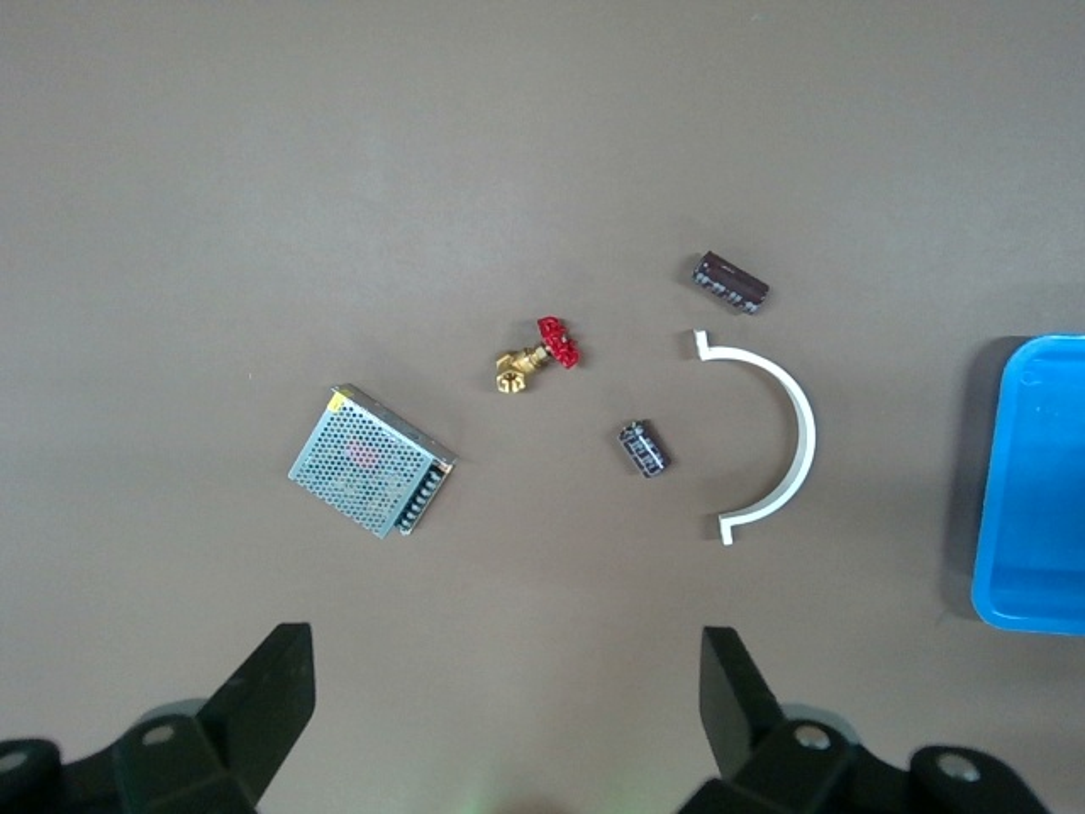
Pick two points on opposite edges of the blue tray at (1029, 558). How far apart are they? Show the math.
Physical size ≈ 25.5 cm
Edges: (1029, 343), (1029, 630)
Size in pixels = 630 − 343 = 287 px
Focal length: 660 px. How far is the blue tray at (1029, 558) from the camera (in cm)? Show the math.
Distance from the camera = focal length × physical size ÷ size in pixels = 660 × 25.5 ÷ 287 = 58.6 cm
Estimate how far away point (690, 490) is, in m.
0.62
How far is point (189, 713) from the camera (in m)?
0.12
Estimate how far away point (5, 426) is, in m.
0.67
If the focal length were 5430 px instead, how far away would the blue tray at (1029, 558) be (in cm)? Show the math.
Distance from the camera = focal length × physical size ÷ size in pixels = 5430 × 25.5 ÷ 287 = 482.5 cm
